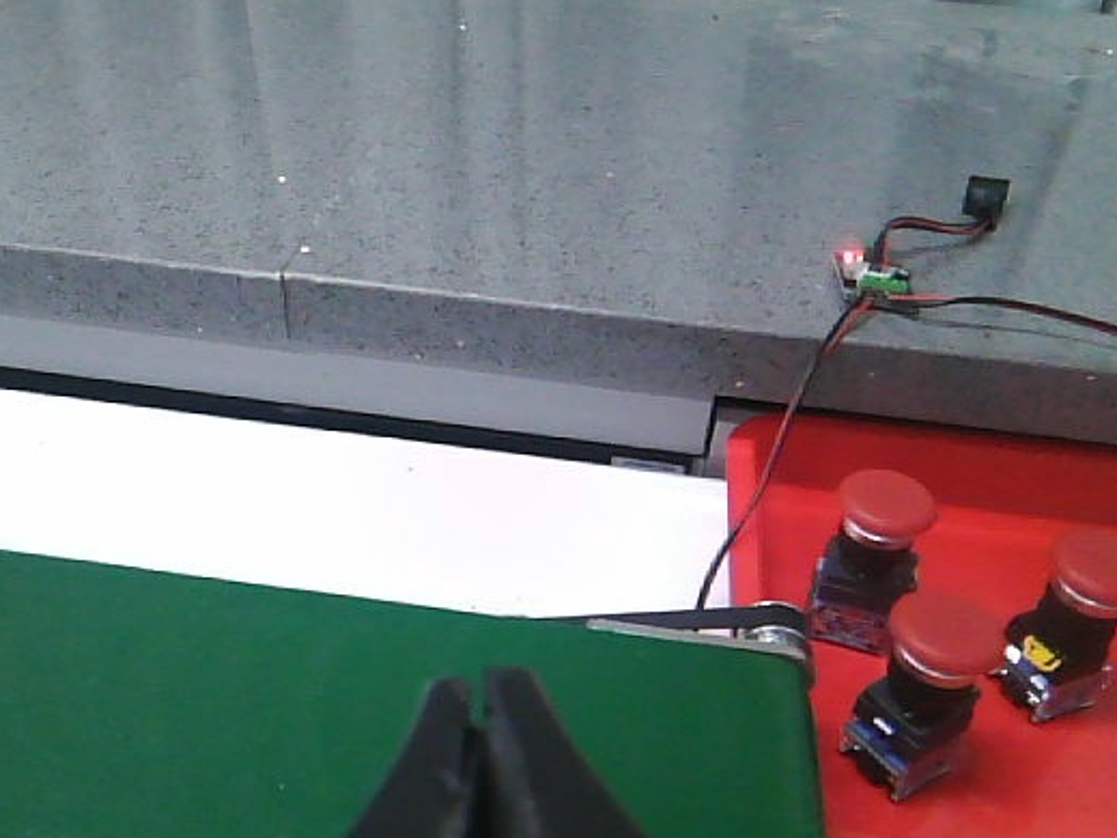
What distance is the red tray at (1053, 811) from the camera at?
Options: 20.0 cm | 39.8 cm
39.8 cm

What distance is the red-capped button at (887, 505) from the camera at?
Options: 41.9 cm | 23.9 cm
41.9 cm

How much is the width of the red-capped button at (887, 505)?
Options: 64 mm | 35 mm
35 mm

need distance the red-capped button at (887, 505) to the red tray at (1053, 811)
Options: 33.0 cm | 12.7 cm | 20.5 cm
12.7 cm

